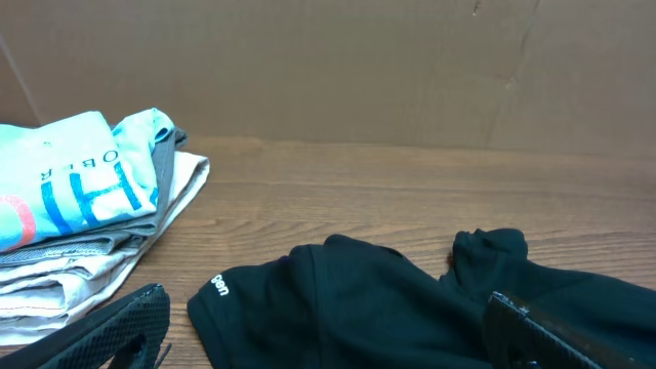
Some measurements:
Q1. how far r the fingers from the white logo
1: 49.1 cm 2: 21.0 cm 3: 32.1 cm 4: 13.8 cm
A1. 2: 21.0 cm

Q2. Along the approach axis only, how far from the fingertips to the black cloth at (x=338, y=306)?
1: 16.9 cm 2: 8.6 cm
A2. 2: 8.6 cm

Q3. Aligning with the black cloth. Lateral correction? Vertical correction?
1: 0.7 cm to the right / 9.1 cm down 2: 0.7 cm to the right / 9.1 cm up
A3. 1: 0.7 cm to the right / 9.1 cm down

